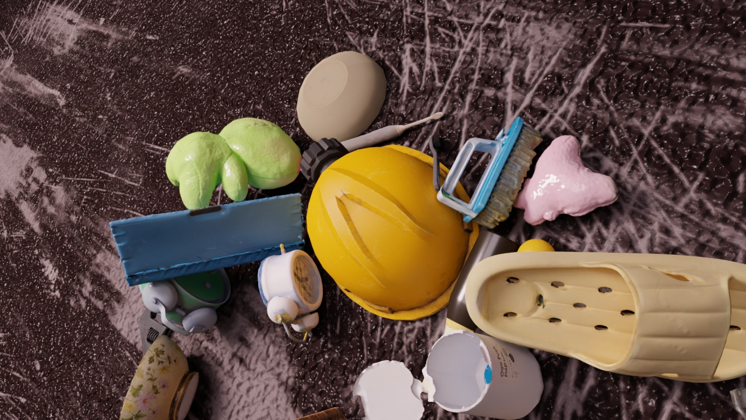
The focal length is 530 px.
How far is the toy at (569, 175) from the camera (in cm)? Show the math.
Edges: (514, 205), (579, 147)
Physical span across the line of sight ≈ 9.4 cm
Span in pixels = √((579 - 514)² + (205 - 147)²) = 87 px
Distance = focal length · physical span / span in pixels = 530 · 9.4 / 87 = 57.3 cm
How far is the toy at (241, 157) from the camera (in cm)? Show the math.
Edges: (169, 181), (295, 143)
Physical span across the line of sight ≈ 19.2 cm
Span in pixels = √((295 - 169)² + (181 - 143)²) = 132 px
Distance = focal length · physical span / span in pixels = 530 · 19.2 / 132 = 77.1 cm
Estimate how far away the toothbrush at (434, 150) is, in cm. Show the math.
Edges: (433, 136), (439, 190)
Physical span across the line of sight ≈ 6.3 cm
Span in pixels = √((439 - 433)² + (190 - 136)²) = 54 px
Distance = focal length · physical span / span in pixels = 530 · 6.3 / 54 = 61.8 cm
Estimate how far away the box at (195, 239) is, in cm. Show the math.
Edges: (118, 254), (303, 222)
Physical span across the line of sight ≈ 24.7 cm
Span in pixels = √((303 - 118)² + (254 - 222)²) = 188 px
Distance = focal length · physical span / span in pixels = 530 · 24.7 / 188 = 69.6 cm
